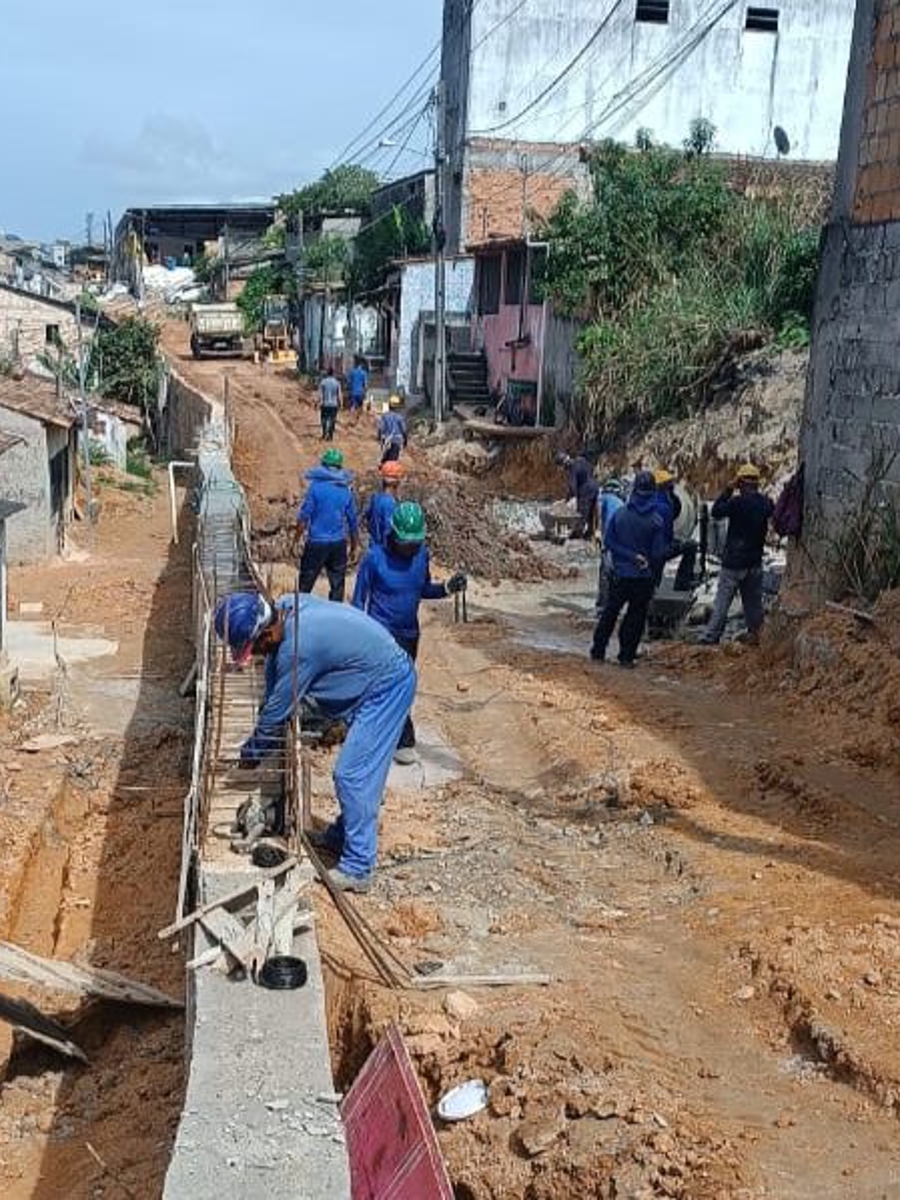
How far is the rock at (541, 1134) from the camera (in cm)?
421.1
